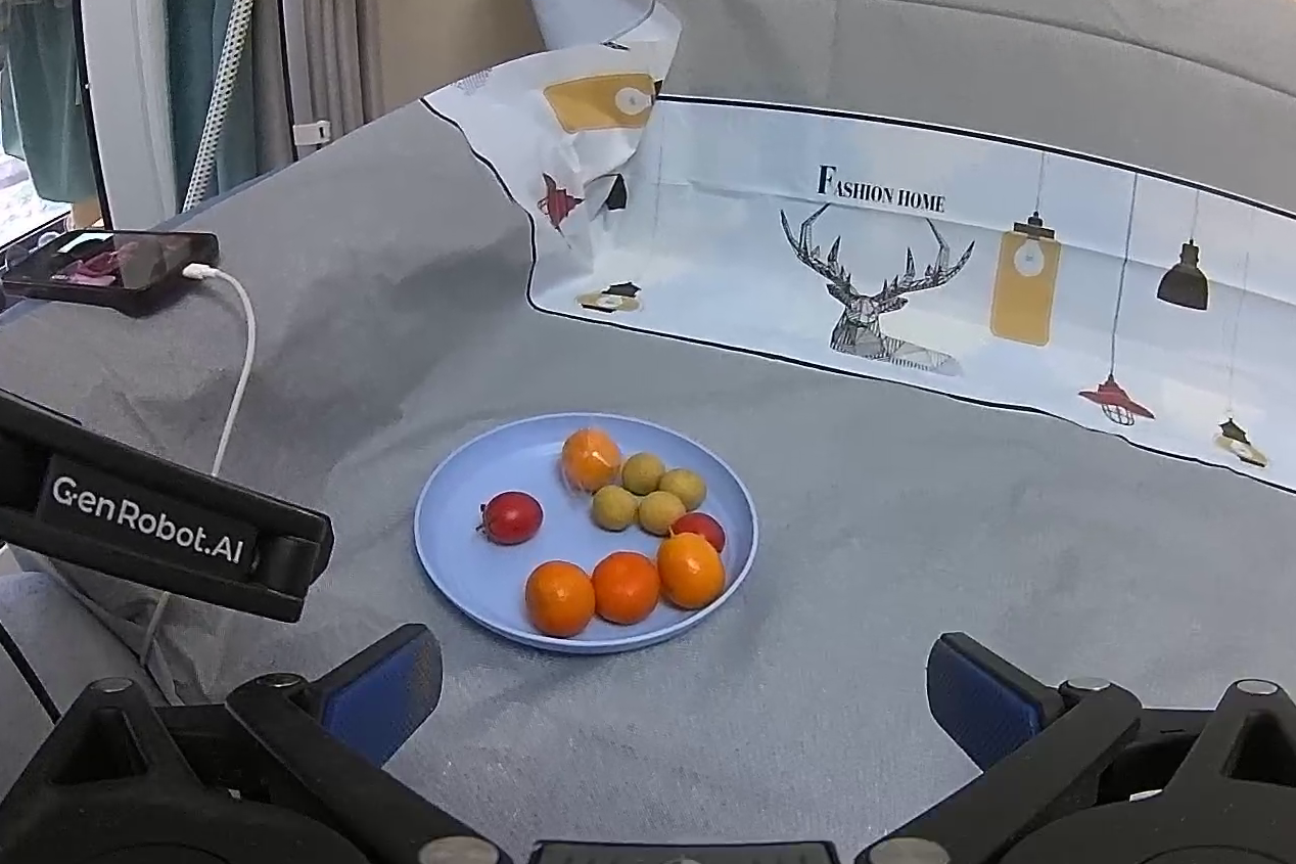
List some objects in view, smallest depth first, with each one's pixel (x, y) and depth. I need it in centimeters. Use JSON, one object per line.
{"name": "black smartphone", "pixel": [130, 273], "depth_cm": 32.9}
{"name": "orange fruit", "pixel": [560, 598], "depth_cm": 36.7}
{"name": "orange fruit", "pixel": [627, 585], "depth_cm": 38.5}
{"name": "orange fruit", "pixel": [691, 572], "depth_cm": 38.9}
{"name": "blue plate", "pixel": [486, 581], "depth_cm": 40.5}
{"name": "red tomato", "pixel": [511, 517], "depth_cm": 42.2}
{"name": "green-brown round fruit", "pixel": [656, 512], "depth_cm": 44.3}
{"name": "green-brown round fruit", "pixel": [613, 508], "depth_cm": 44.6}
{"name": "orange fruit", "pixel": [590, 459], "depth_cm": 46.1}
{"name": "green-brown round fruit", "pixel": [686, 485], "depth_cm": 46.5}
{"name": "green-brown round fruit", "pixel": [641, 474], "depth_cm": 47.2}

